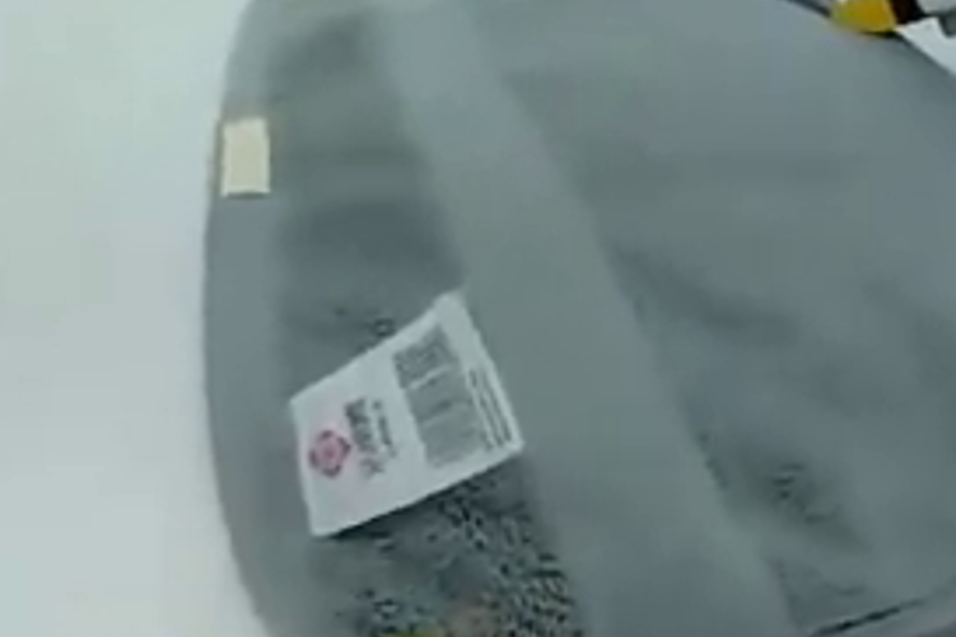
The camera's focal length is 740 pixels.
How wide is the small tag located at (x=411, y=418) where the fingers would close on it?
Roughly 45 millimetres
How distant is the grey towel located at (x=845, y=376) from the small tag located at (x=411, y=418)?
Roughly 108 millimetres
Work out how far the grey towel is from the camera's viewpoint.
Roughly 156 millimetres
